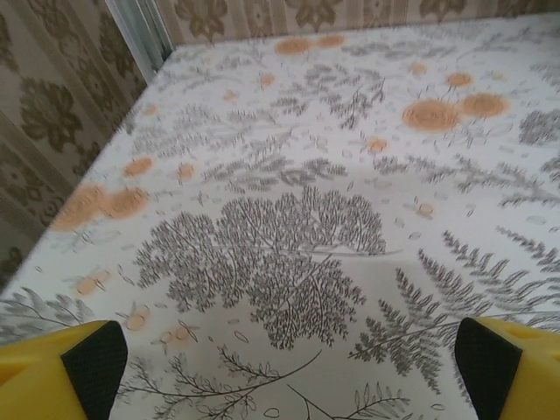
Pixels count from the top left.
Pixel (114, 302) is at a depth of 20.2 centimetres.
From where the picture was taken, pixel (88, 295) is about 20.8 centimetres away.
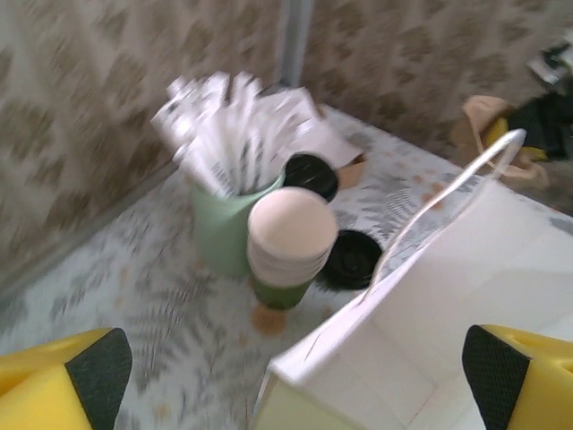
Pixel (8, 219) is at a depth of 40.7 centimetres.
From where the picture was taken, pixel (76, 382) is about 7.3 centimetres away.
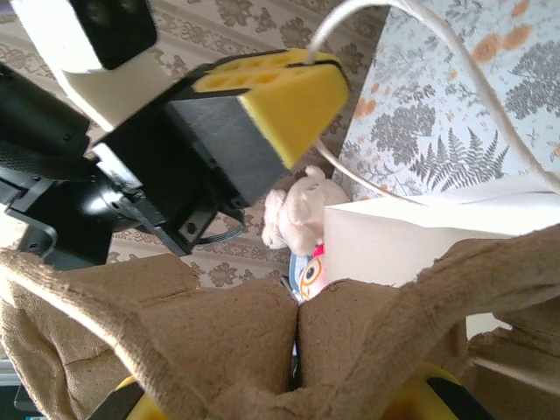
Pixel (270, 135) is at a depth of 13.1 centimetres.
From where the picture was taken, pixel (11, 190) is about 20.4 centimetres away.
